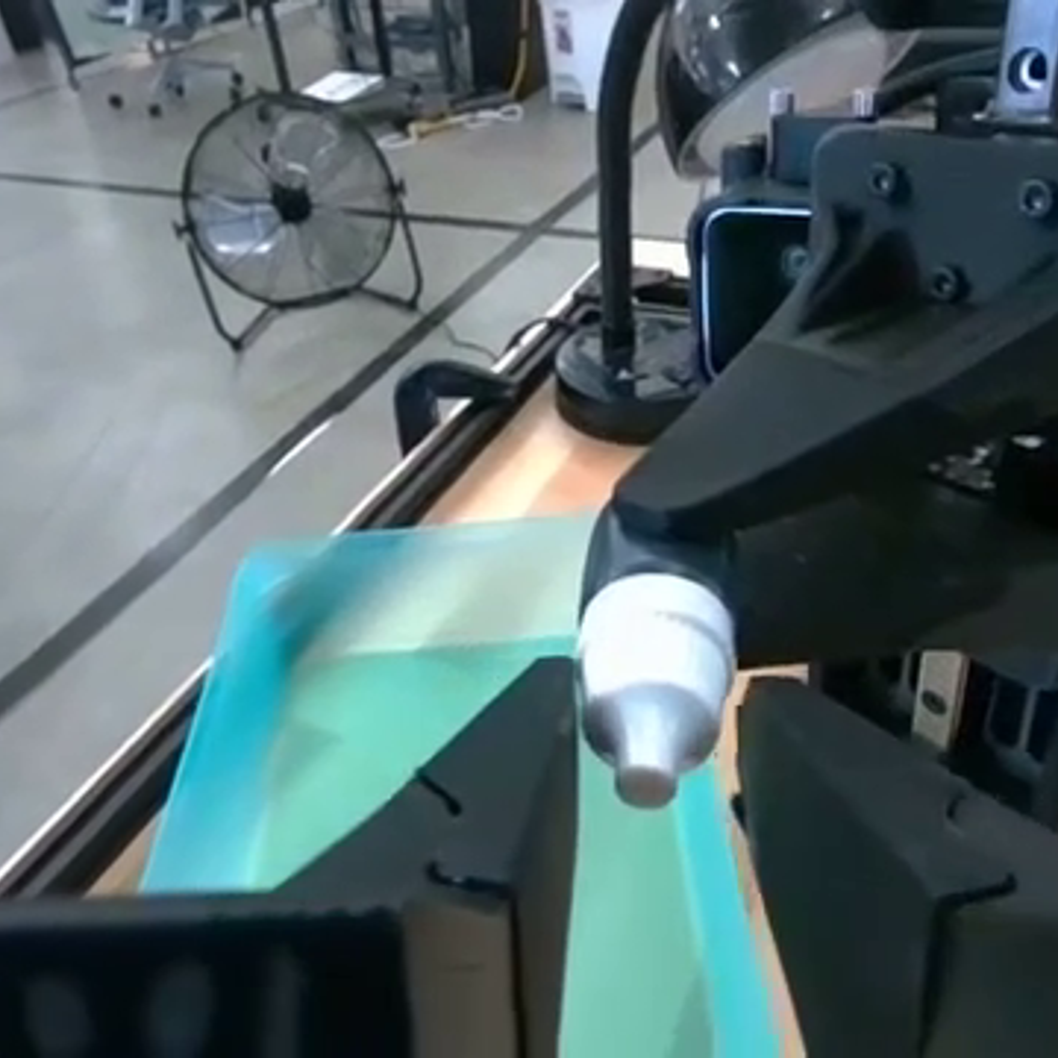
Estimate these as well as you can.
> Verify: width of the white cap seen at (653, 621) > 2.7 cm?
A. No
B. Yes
A.
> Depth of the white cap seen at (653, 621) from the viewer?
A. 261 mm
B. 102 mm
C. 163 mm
B.
